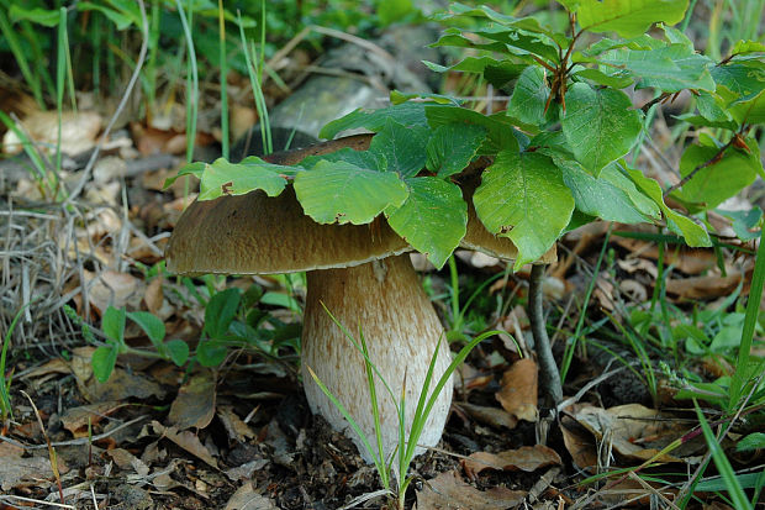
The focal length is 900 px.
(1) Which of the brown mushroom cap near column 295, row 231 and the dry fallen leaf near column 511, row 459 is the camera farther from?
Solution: The dry fallen leaf is the more distant one.
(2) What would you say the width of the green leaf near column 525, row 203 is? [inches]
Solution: Somewhere near 1.7 inches.
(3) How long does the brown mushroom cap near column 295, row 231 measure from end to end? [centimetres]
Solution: Approximately 16.7 centimetres.
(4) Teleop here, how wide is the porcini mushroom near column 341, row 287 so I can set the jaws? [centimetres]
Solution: About 15.0 centimetres across.
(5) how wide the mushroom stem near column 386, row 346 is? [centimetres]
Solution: Roughly 7.1 centimetres.
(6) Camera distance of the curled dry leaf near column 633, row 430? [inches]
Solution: It's about 18.8 inches away.
